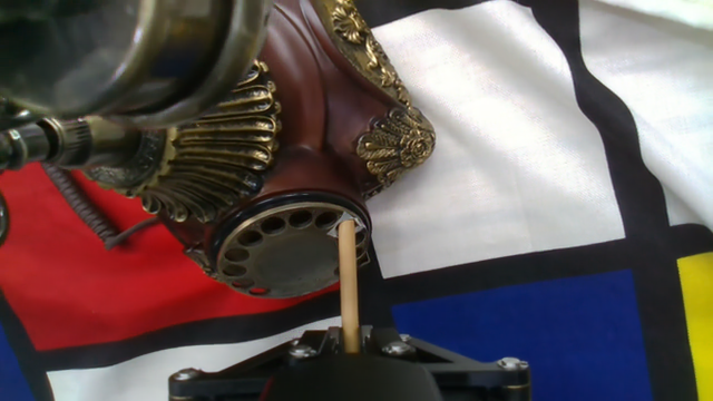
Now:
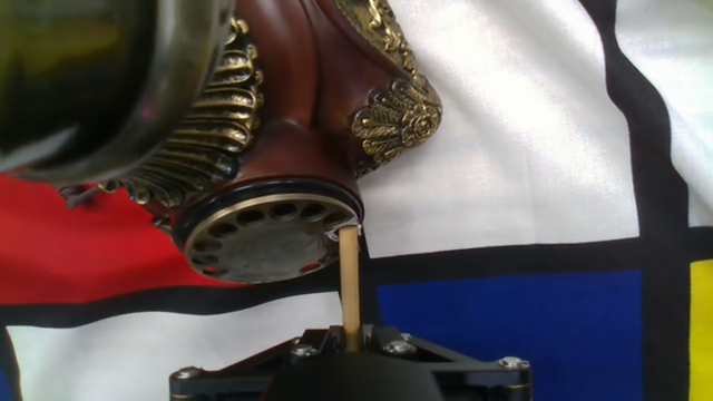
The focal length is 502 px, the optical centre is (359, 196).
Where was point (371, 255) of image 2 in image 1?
[384, 275]
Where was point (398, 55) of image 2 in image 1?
[393, 89]
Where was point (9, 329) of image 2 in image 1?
[49, 374]
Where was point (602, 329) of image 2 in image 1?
[604, 330]
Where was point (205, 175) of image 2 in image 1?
[234, 191]
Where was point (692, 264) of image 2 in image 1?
[679, 260]
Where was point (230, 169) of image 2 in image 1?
[255, 185]
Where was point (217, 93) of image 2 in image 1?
[244, 120]
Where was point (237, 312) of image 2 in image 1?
[263, 340]
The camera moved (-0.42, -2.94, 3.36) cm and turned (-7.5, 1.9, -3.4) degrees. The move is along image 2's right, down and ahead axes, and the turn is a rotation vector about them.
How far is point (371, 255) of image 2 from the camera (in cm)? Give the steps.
In image 1: (384, 275)
Lens distortion: small
With the camera's turn undone = (384, 275) rotated by (7.5, -1.9, 3.4) degrees = (364, 209)
Disparity in y = 209 - 255 = -46 px
Pixels from centre = 209 - 196 = 13 px
Depth = (focal length * move down - pixels from centre * move ahead) / disparity = (502 * (-2.94) - 13 * 3.36) / (-46) = (-1475.88 - 43.68) / (-46) = -1519.56 / (-46) = 33.0 cm
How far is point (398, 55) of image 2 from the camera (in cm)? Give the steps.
In image 1: (393, 89)
Lens distortion: small
With the camera's turn undone = (393, 89) rotated by (7.5, -1.9, 3.4) degrees = (386, 20)
Disparity in y = 20 - 55 = -35 px
Pixels from centre = 20 - 196 = -176 px
Depth = (focal length * move down - pixels from centre * move ahead) / disparity = (502 * (-2.94) - (-176) * 3.36) / (-35) = (-1475.88 - (-591.36)) / (-35) = -884.52 / (-35) = 25.3 cm
